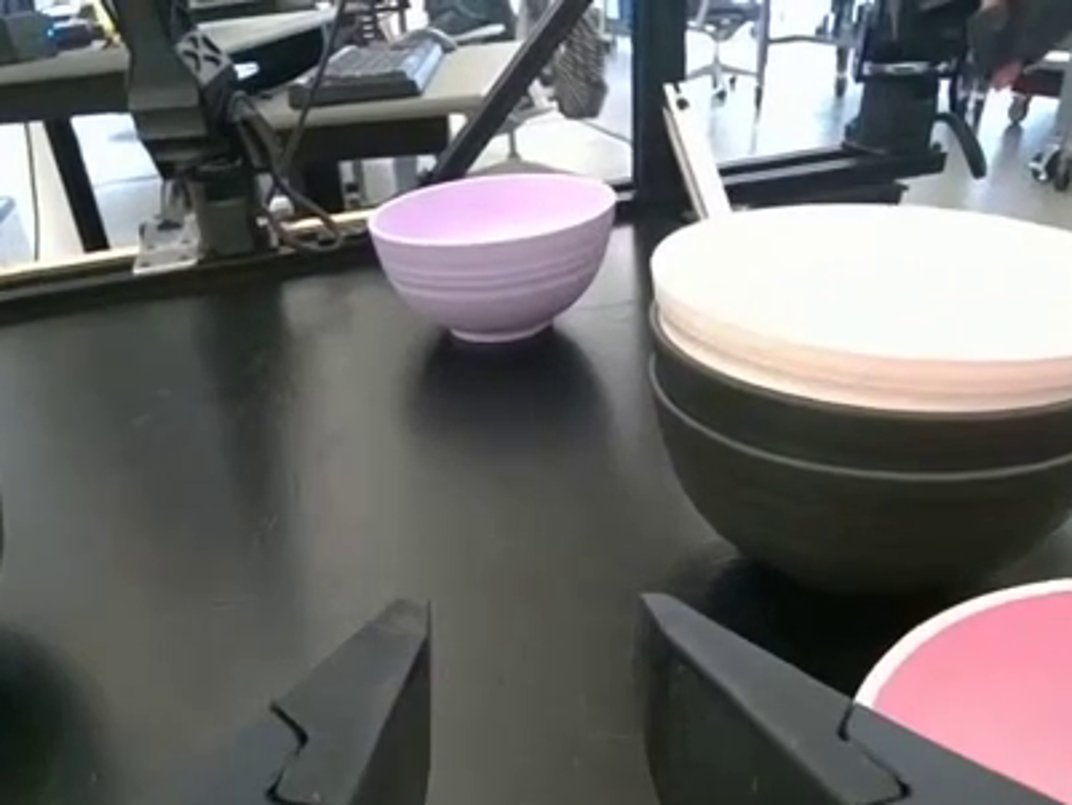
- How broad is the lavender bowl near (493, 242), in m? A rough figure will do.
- ~0.13 m
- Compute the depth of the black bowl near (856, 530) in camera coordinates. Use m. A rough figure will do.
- ~0.25 m
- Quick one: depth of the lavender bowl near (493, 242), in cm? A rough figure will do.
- ~47 cm
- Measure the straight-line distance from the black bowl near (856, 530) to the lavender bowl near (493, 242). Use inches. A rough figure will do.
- ~11 in
